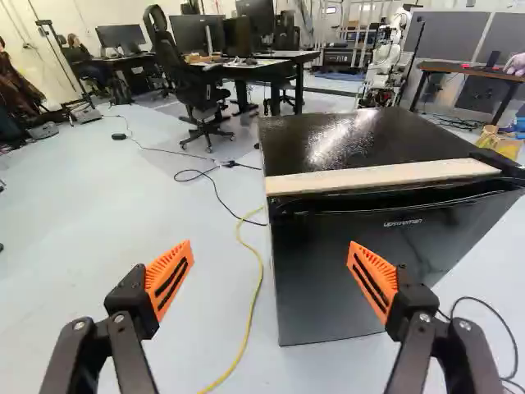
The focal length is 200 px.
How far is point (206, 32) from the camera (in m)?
2.03
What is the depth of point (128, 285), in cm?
11.8
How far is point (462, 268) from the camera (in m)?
1.04
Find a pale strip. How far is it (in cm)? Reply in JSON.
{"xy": [423, 171], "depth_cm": 34.5}
